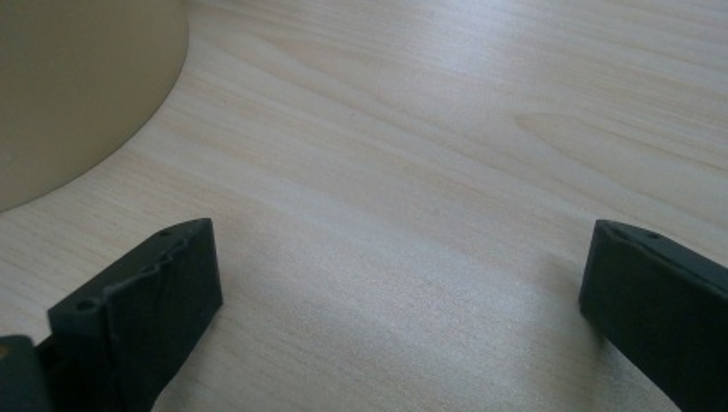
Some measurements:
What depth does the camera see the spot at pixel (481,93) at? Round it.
13 centimeters.

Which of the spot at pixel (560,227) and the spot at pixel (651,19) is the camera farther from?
Probably the spot at pixel (651,19).

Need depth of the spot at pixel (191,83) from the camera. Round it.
13 centimeters or so.

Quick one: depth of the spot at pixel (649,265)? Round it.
I'd say 7 centimeters.

